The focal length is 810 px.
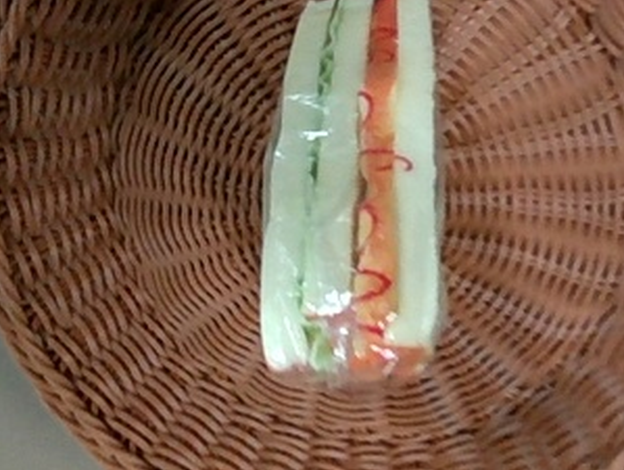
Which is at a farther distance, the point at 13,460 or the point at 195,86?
the point at 13,460

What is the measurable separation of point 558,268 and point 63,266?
0.199m

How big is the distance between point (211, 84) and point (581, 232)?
6.14 inches

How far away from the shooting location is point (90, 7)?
31.6 centimetres

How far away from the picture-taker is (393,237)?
0.743ft

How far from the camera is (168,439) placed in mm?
343

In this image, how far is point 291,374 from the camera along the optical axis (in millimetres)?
220

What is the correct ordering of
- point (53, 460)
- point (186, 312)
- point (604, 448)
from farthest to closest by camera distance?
point (53, 460) > point (186, 312) > point (604, 448)

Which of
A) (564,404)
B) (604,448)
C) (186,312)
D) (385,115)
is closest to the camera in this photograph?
(385,115)

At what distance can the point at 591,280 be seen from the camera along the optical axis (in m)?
0.304

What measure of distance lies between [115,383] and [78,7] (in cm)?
15.0

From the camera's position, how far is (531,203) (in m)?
0.302

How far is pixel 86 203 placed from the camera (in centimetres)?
34.9

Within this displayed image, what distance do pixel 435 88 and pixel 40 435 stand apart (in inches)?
10.82

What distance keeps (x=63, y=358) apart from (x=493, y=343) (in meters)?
0.172

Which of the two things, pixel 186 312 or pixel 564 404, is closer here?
pixel 564 404

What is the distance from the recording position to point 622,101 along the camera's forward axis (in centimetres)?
28.7

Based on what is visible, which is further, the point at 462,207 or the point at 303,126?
the point at 462,207

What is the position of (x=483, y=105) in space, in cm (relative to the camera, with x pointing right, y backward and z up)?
(6.5, -29.9, 4.9)

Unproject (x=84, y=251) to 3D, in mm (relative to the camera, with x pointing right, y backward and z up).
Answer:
(-94, -350, -7)

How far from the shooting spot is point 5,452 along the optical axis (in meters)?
0.425

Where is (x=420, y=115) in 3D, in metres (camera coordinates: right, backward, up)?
(0.034, -0.249, 0.037)

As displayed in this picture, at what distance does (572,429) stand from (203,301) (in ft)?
0.520
